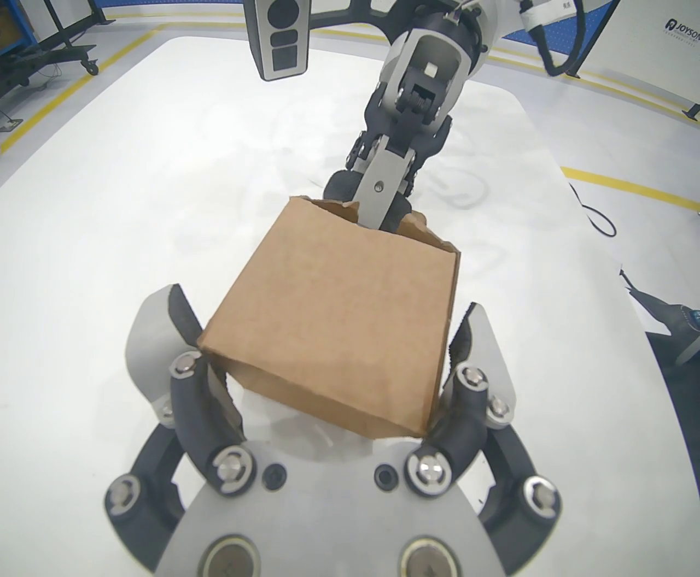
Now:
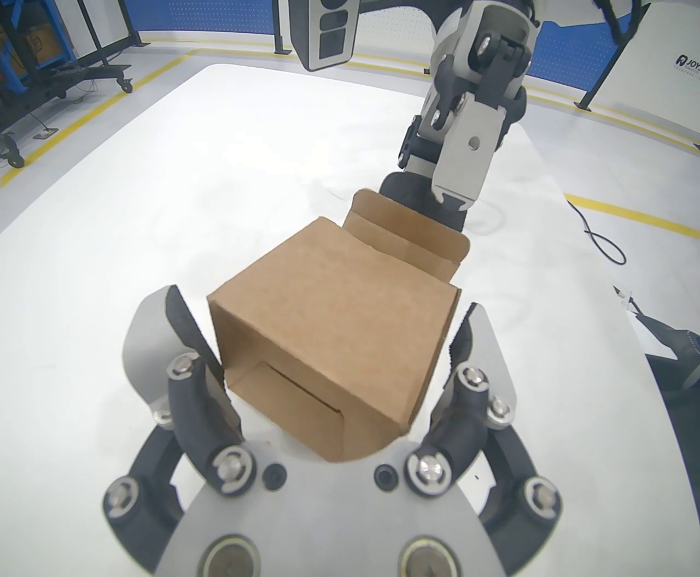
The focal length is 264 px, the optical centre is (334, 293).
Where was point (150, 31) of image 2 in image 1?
[115, 7]
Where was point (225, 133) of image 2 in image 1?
[184, 113]
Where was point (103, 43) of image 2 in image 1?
[64, 24]
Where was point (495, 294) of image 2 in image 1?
[493, 286]
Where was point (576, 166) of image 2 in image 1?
[566, 136]
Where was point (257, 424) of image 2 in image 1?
hidden
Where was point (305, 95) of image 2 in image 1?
hidden
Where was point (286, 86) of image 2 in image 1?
hidden
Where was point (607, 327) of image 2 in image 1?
[612, 316]
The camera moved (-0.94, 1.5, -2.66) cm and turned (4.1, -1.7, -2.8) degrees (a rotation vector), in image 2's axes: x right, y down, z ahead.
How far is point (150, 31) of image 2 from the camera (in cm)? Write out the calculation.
In image 1: (115, 7)
Lens distortion: too large to triangulate
Depth by eye ≈ 234.4 cm
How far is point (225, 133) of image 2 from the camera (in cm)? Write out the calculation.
In image 1: (184, 113)
Lens distortion: too large to triangulate
Depth by eye ≈ 32.9 cm
